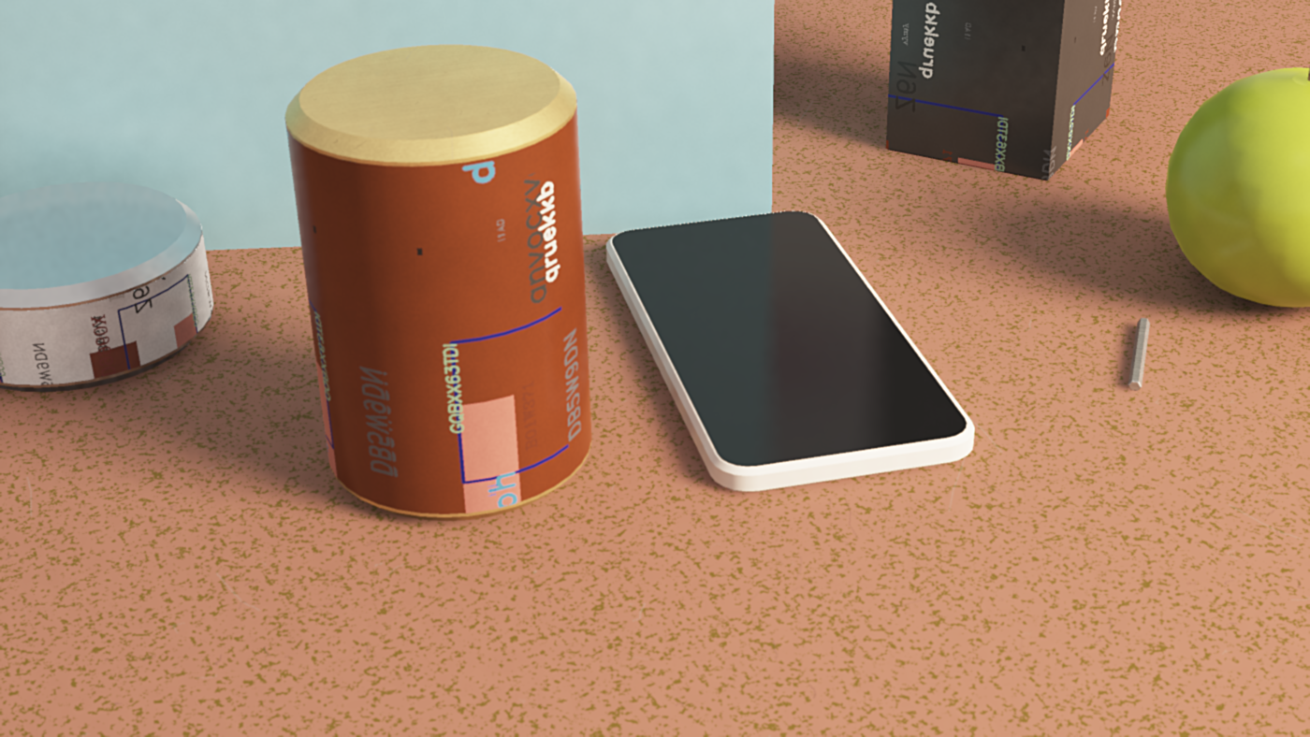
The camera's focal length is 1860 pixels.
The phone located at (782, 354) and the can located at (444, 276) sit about 135 mm from each other.
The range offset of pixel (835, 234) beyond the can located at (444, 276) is 189 mm.
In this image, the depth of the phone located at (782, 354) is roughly 557 mm.
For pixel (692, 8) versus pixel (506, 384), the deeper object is pixel (692, 8).
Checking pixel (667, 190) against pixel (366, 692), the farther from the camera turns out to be pixel (667, 190).
